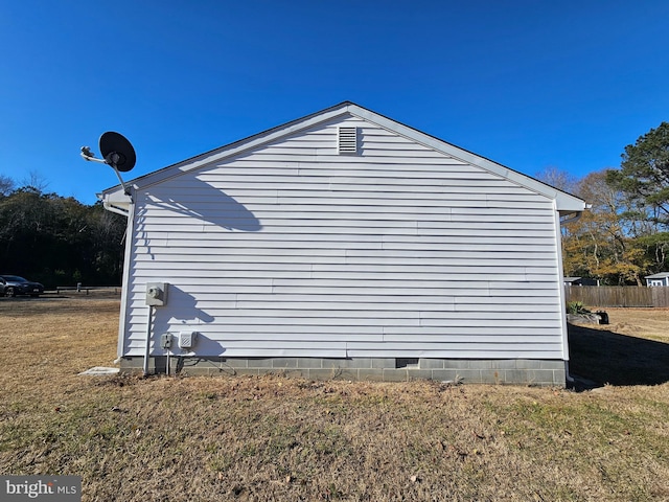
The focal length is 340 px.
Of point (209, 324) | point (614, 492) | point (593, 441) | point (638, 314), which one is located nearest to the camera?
point (614, 492)

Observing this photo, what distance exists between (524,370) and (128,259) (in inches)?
248

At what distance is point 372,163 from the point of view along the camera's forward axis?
5570 mm

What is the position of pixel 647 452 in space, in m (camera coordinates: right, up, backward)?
(3.00, -1.93, -3.27)

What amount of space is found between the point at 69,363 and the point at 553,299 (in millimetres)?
8095

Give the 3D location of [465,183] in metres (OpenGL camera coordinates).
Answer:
(2.12, 1.09, -5.50)

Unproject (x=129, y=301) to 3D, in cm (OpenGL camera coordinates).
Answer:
(-316, -78, -524)

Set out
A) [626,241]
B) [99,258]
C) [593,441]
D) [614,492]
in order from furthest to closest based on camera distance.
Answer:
[99,258] → [626,241] → [593,441] → [614,492]

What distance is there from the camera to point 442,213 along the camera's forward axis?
17.8 feet

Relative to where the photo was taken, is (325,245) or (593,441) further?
(325,245)

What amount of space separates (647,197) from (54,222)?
2013 inches

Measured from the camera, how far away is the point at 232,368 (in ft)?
17.1

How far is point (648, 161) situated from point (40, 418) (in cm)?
3433

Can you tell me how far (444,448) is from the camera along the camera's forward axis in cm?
329

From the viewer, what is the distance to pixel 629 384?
5.48 metres

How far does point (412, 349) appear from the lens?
522 centimetres

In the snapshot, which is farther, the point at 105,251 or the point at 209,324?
the point at 105,251

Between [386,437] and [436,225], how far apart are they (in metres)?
3.21

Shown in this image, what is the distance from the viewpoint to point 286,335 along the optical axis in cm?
523

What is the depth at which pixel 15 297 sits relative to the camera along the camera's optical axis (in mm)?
20672

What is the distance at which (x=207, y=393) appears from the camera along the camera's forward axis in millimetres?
4496

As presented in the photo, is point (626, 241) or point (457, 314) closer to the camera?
point (457, 314)

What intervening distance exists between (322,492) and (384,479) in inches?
20.7
